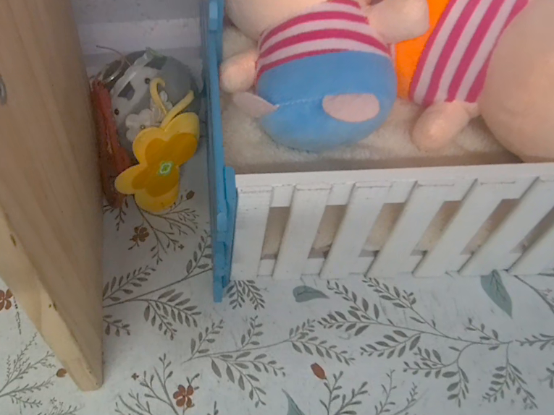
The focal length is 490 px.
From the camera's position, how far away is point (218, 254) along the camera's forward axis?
29.2 centimetres

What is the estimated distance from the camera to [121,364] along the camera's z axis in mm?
305

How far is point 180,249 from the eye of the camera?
355 mm

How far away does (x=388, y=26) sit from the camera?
0.30m

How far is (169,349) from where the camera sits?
315 millimetres

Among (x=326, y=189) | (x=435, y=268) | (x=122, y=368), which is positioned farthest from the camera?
(x=435, y=268)

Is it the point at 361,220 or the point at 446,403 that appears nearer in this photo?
the point at 361,220

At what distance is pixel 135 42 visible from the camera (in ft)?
1.57

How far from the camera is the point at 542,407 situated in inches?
13.26

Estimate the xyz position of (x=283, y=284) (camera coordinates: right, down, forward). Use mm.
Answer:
(0, 49, 352)

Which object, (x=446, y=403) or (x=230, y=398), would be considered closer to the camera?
(x=230, y=398)

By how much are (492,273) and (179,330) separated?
217mm

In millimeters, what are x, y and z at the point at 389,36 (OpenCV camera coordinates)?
(63, -96, 311)

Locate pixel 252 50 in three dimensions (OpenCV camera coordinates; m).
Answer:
(-0.020, -0.102, 0.340)

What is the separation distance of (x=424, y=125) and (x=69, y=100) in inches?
8.77

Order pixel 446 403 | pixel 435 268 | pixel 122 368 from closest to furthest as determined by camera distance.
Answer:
pixel 122 368 < pixel 446 403 < pixel 435 268

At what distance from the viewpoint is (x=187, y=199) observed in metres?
0.38

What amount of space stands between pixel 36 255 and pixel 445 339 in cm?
26.9

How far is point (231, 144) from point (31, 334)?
0.18m

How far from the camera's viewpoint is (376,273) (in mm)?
360

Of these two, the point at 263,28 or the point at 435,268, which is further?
the point at 435,268

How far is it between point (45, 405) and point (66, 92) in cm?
18.1

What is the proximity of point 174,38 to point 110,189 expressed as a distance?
197 millimetres
